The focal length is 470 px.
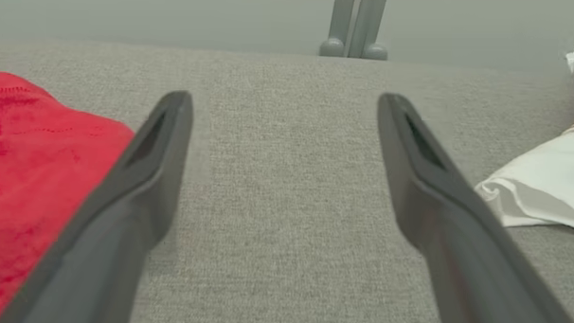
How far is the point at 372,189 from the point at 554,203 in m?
0.10

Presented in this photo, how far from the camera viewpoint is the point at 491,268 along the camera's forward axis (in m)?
0.07

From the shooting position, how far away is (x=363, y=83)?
0.38m

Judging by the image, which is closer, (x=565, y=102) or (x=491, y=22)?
(x=565, y=102)

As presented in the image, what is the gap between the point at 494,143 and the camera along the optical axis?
32.4 centimetres

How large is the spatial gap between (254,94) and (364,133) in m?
0.09

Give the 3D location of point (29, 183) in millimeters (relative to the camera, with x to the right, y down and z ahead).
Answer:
(-106, 9, 190)

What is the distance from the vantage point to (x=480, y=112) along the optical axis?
359 millimetres

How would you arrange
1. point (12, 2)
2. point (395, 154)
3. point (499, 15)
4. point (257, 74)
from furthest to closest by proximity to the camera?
point (499, 15)
point (12, 2)
point (257, 74)
point (395, 154)

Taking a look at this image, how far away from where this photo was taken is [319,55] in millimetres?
740

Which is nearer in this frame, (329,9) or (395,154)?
(395,154)

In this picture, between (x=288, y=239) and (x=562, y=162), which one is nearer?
(x=288, y=239)

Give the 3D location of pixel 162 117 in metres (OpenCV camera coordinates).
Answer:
(-0.026, -0.009, 0.094)

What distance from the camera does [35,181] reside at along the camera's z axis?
0.19 meters

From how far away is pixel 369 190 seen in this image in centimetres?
27.1

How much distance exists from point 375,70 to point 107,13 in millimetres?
458

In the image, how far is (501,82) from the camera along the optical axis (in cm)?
40.9

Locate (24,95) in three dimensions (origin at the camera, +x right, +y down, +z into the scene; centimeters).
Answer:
(-13.6, -3.4, 23.1)

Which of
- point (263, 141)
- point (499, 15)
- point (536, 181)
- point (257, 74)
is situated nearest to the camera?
point (536, 181)

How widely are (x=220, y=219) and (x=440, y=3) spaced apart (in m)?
0.59

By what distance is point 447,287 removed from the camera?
0.244ft

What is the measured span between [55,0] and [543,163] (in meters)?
0.66
